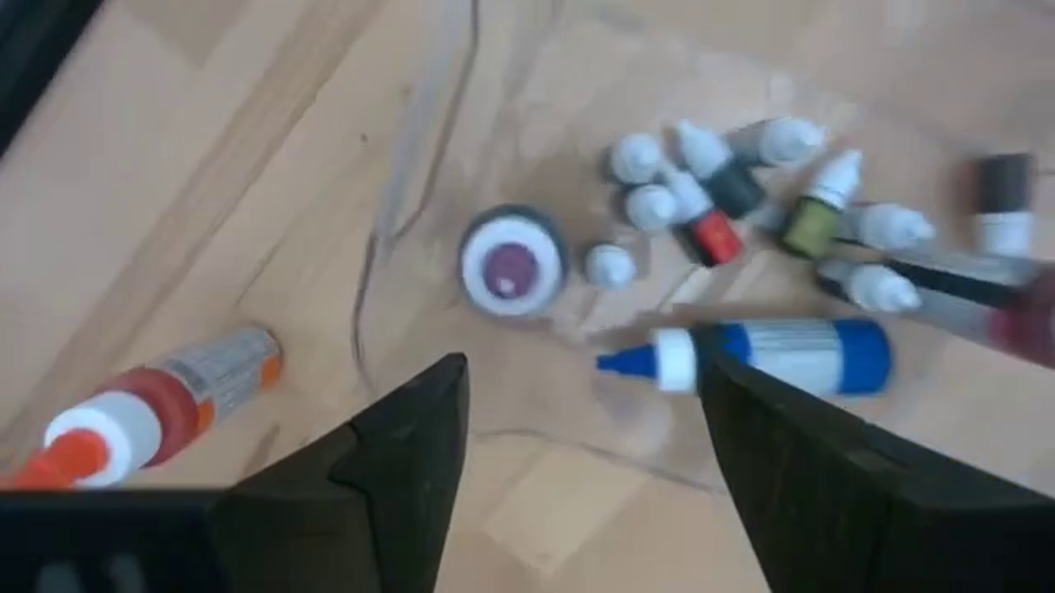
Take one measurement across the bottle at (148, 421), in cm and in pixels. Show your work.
Real size ~ 3.4 cm
Endpoints: (124, 372), (167, 459)
Apparent size = sqrt((167 - 124)**2 + (459 - 372)**2) = 97 px
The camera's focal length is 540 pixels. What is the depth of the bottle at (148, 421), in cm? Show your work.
Distance = focal length * real size / apparent size = 540 * 3.4 / 97 = 18.9 cm
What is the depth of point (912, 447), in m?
0.069
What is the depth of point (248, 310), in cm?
25.1
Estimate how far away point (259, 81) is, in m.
0.234
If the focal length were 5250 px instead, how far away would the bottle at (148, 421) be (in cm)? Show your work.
Distance = focal length * real size / apparent size = 5250 * 3.4 / 97 = 184.0 cm
